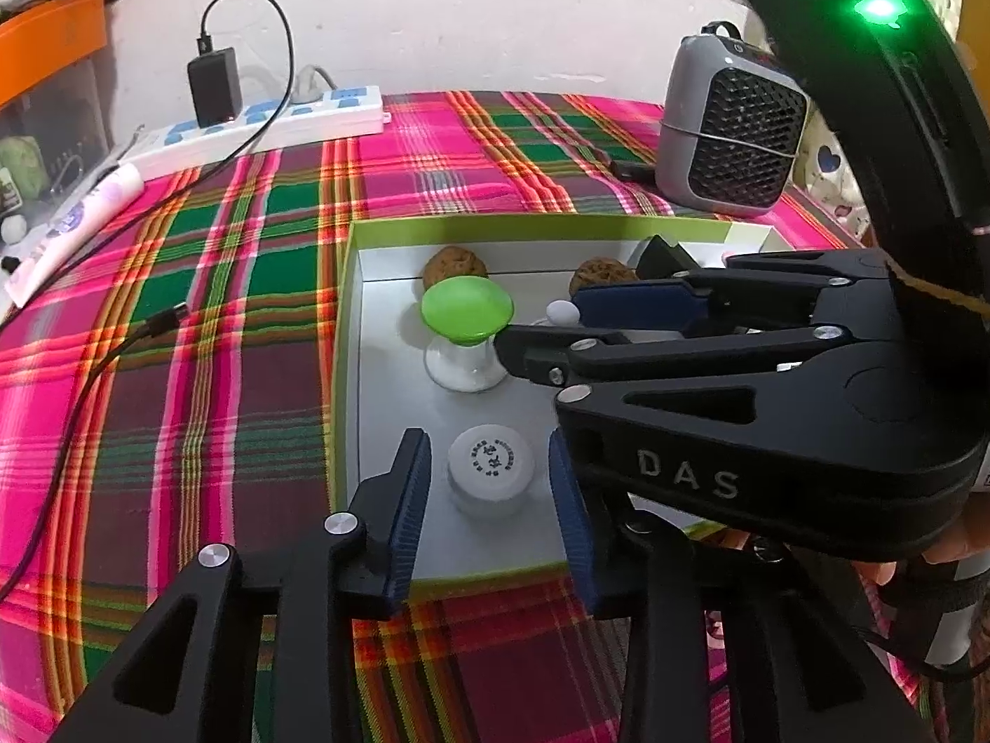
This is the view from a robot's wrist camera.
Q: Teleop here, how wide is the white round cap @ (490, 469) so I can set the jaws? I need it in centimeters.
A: 2.5 centimeters
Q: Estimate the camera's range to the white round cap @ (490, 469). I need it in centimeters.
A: 12.2 centimeters
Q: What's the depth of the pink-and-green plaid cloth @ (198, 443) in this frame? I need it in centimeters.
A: 13.5 centimeters
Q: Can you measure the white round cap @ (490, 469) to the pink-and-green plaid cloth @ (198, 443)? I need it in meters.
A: 0.113 meters
